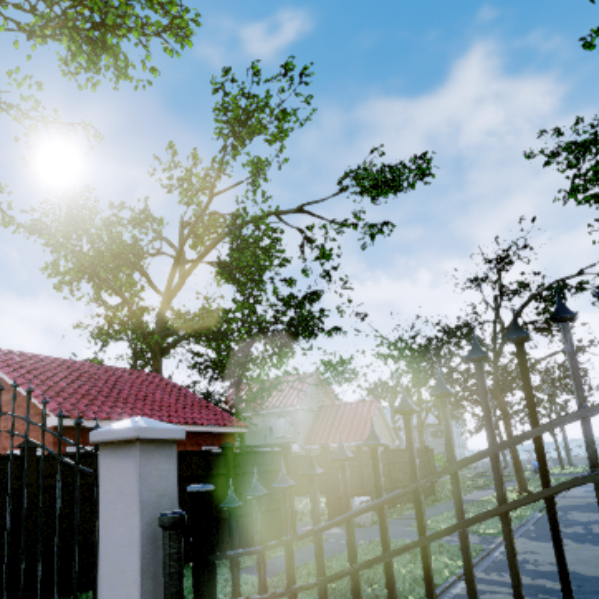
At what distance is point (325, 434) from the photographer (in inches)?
1637

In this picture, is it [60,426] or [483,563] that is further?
[483,563]

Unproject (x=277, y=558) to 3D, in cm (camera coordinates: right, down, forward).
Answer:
(-57, 600, 1185)

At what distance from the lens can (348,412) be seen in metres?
43.2

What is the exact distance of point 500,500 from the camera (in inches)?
87.3

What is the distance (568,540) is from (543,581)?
204 inches

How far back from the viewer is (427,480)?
92.4 inches

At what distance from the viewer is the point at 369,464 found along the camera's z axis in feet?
69.2

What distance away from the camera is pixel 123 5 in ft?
52.2

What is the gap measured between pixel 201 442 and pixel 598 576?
1526 cm

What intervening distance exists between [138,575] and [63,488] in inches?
269

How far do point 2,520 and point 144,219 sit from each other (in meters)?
40.8

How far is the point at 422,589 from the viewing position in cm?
878

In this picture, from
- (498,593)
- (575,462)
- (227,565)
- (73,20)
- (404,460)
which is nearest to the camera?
(498,593)

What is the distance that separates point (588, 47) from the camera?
14084 millimetres

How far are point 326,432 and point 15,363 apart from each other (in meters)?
27.9

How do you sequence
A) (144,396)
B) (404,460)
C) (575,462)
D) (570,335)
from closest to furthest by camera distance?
1. (570,335)
2. (144,396)
3. (404,460)
4. (575,462)

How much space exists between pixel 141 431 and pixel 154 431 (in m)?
0.11

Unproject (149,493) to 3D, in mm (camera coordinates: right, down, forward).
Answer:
(-907, 1175, 3006)

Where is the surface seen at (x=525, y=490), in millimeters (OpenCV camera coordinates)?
(11497, 10141, 29010)

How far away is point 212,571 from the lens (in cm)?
275

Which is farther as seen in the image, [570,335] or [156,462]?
[156,462]

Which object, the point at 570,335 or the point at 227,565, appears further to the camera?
the point at 227,565
